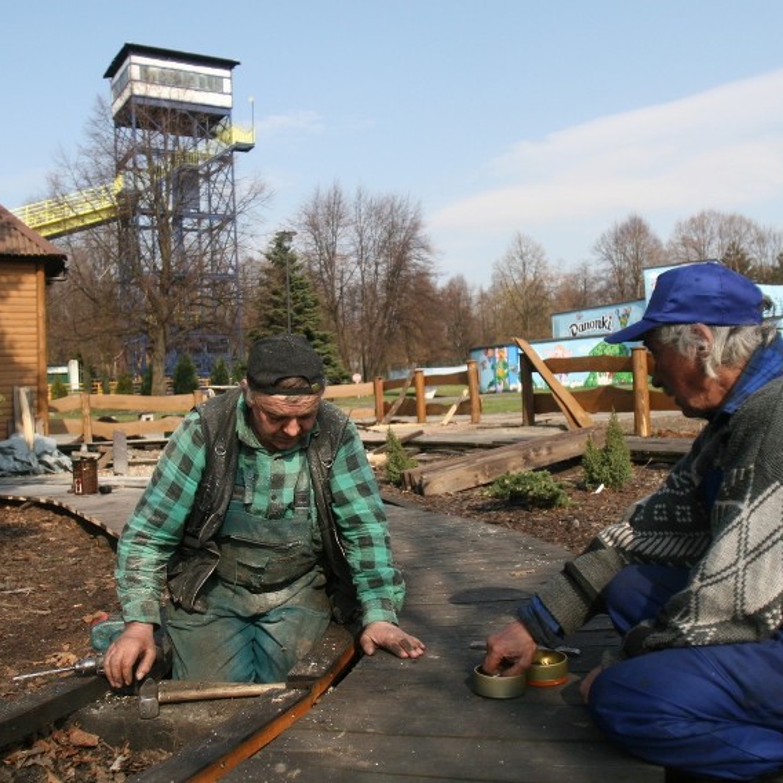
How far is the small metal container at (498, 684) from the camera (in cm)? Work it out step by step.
Edges: (471, 677), (525, 689)
True size: about 17.2 cm
Size in pixels = sqrt((525 - 471)^2 + (689 - 677)^2) = 55 px
Focal length: about 930 px
Distance from the camera = focal length * true size / size in pixels = 930 * 17.2 / 55 = 290.8 cm
